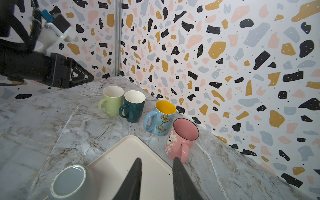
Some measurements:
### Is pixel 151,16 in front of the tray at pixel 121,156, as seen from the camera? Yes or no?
no

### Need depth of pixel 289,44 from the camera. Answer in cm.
Pixel 289,44 sits about 34.2 cm away.

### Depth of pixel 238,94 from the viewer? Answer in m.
Close to 0.455 m.

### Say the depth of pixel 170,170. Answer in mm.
355 mm or so.

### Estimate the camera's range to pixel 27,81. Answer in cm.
I'd estimate 49.6 cm.

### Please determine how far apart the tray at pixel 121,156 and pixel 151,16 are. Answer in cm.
The distance is about 60.3 cm.

